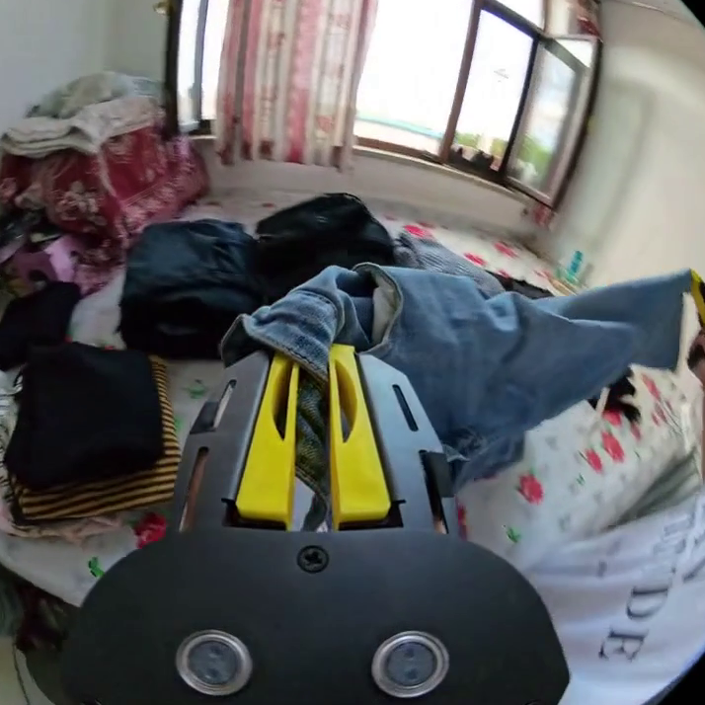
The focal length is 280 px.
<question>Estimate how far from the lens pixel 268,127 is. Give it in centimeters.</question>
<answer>109.8 centimeters or so.</answer>
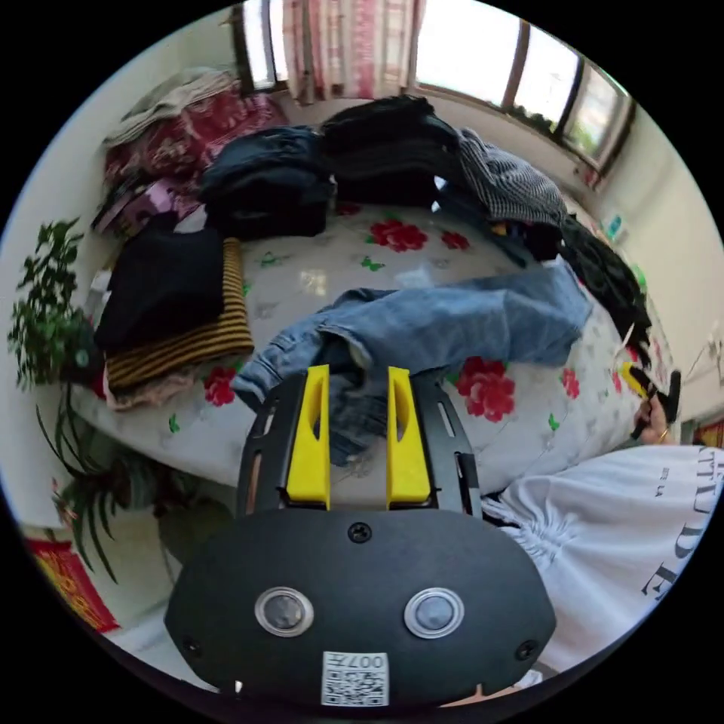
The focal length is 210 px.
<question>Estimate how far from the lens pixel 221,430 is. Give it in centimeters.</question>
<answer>30.4 centimeters or so.</answer>
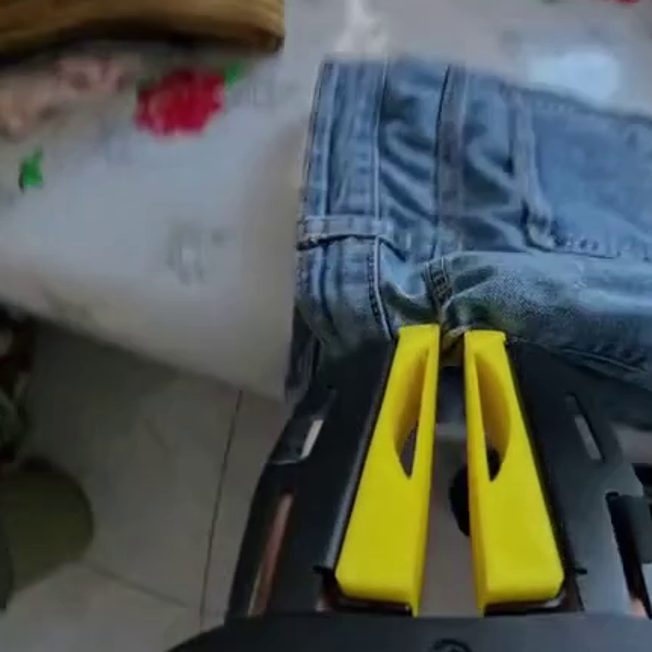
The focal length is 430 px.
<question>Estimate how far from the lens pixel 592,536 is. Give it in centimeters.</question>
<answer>5.6 centimeters or so.</answer>
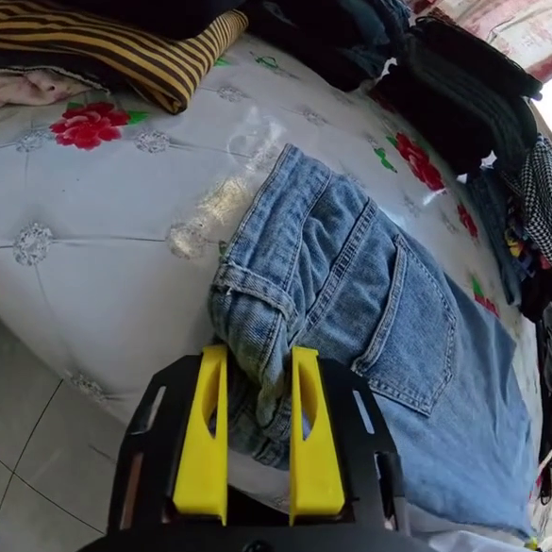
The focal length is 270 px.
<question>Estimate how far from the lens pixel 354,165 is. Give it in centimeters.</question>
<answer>34.7 centimeters or so.</answer>
